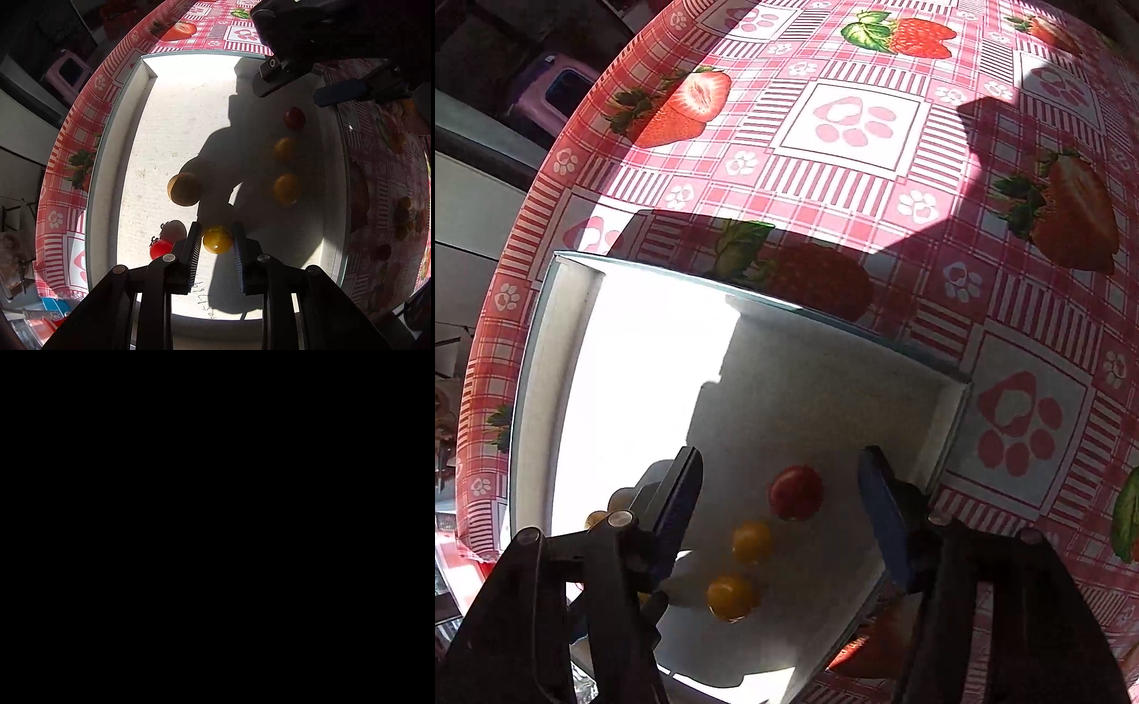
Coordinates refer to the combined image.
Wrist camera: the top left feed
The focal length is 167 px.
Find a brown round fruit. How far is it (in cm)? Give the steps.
Position in the image: (184, 189)
Opposite edges: (167, 189), (202, 189)
Span in the image = 202 − 167 = 35 px
True span ≈ 2.6 cm
Distance = focal length × true span / span in the image = 167 × 2.6 / 35 = 12.4 cm
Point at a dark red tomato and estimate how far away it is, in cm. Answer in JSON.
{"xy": [294, 117], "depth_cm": 13.7}
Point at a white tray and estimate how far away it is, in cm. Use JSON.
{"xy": [108, 188], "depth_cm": 13.0}
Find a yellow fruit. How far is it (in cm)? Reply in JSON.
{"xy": [217, 240], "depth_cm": 11.4}
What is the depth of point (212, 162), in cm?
14.0
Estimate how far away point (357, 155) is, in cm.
14.2
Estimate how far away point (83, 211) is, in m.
0.13
